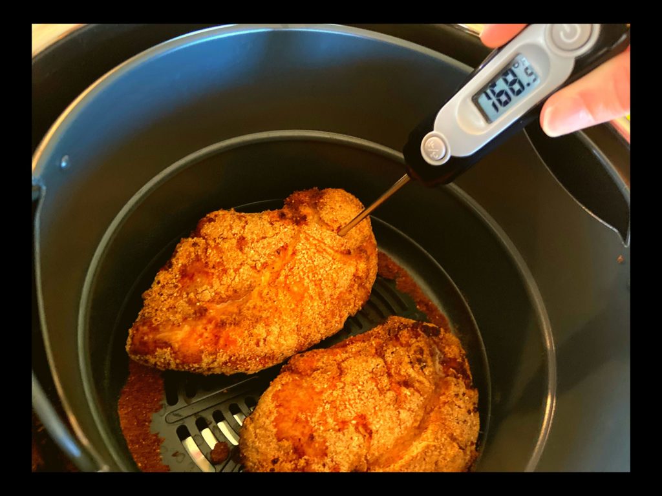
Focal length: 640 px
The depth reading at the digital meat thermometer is 24.1 centimeters.
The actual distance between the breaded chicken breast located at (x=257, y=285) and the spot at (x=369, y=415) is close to 7.8 centimeters.
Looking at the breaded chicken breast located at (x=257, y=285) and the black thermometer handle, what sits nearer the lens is the black thermometer handle.
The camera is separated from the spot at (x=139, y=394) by 30.3 centimeters.
